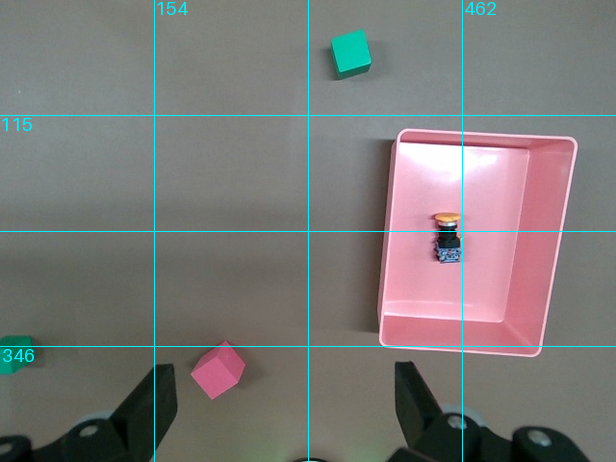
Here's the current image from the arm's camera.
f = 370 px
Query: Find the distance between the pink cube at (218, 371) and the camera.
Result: Approx. 24.6 inches
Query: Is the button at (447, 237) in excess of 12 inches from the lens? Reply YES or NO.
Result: YES
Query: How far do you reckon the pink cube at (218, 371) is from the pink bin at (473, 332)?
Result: Approx. 16.8 inches
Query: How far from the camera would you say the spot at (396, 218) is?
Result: Approx. 24.6 inches
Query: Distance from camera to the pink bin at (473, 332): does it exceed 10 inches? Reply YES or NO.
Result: YES
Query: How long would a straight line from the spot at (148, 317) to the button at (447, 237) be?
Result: Approx. 21.4 inches
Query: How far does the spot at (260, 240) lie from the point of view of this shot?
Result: Approx. 25.3 inches
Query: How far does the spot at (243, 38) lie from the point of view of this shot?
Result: Approx. 23.0 inches
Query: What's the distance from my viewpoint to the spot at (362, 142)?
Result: Approx. 23.9 inches
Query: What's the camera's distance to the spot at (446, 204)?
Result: Approx. 24.2 inches
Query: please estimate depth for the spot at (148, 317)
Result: Approx. 26.8 inches
